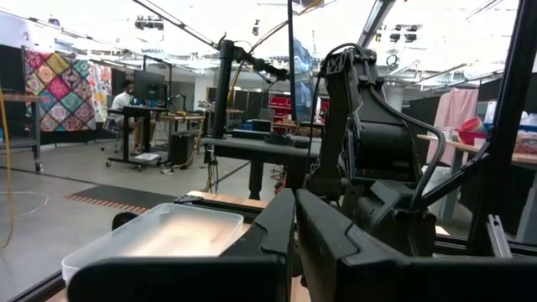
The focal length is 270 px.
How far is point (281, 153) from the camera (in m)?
0.99
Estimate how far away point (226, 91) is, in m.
1.10
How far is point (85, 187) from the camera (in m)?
3.17
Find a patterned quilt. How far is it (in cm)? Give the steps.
Pixel: (56, 74)
Edge pixels: (56, 54), (62, 130)
Apparent span = sqrt((62 - 56)^2 + (130 - 54)^2) = 76 px
Physical span ≈ 134.7 cm
Distance = focal length * physical span / apparent span = 270 * 134.7 / 76 = 478.5 cm
